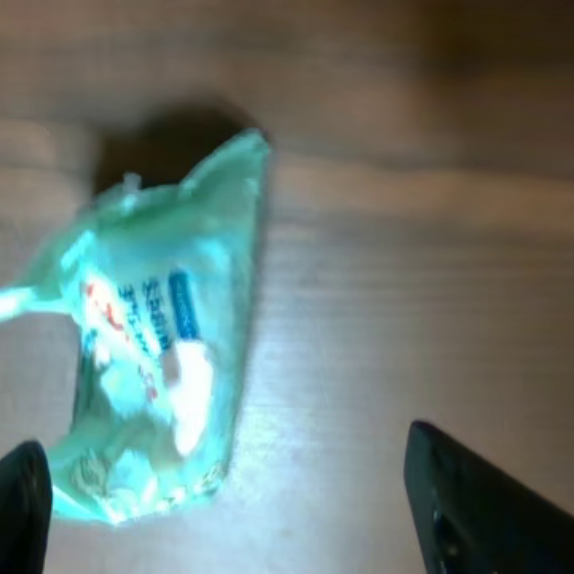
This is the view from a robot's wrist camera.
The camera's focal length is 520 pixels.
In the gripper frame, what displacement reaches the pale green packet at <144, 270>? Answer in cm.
The TCP reaches the pale green packet at <144, 270> after a tool-frame translation of 1.7 cm left, 2.2 cm up and 4.4 cm forward.
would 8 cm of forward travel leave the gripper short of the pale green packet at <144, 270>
No.
